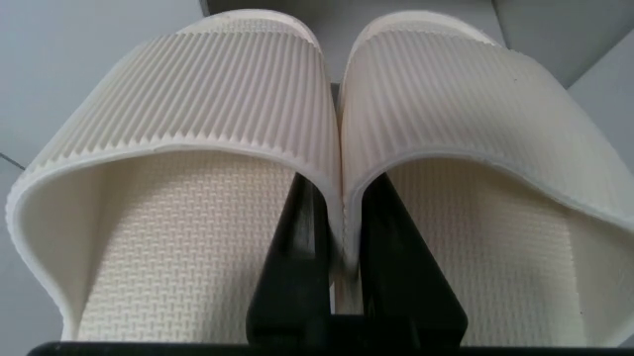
Q1. Find the distance between the surface at (333, 25) and the camera.
A: 69 mm
B: 734 mm
C: 152 mm
D: 334 mm
A1. D

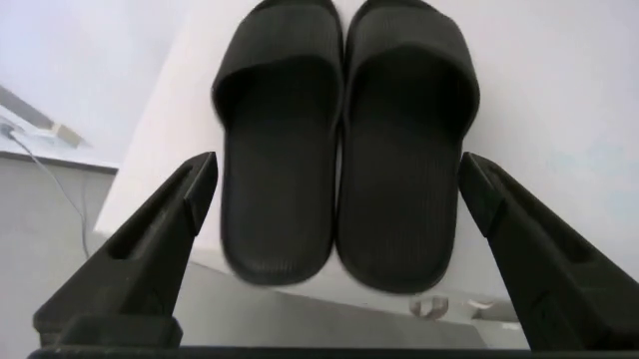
Q2. Find the distance between the surface at (552, 165) and the camera.
A: 228 mm
B: 140 mm
A2. A

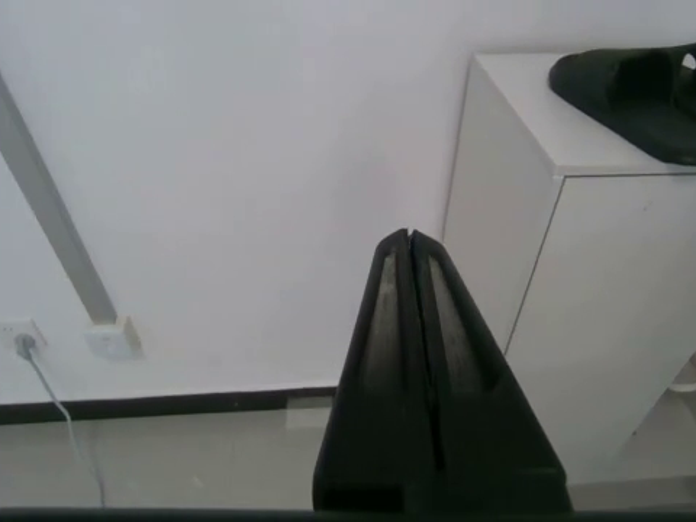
Q3. Find the distance between the surface at (2, 271) and the camera.
A: 343 mm
B: 653 mm
A3. B

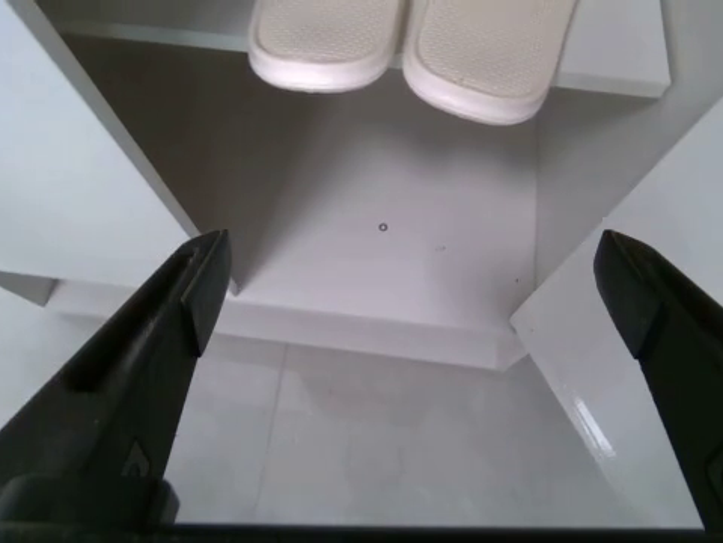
Q4. Find the distance between the surface at (558, 199) and the camera.
A: 887 mm
B: 380 mm
C: 581 mm
D: 249 mm
A4. B

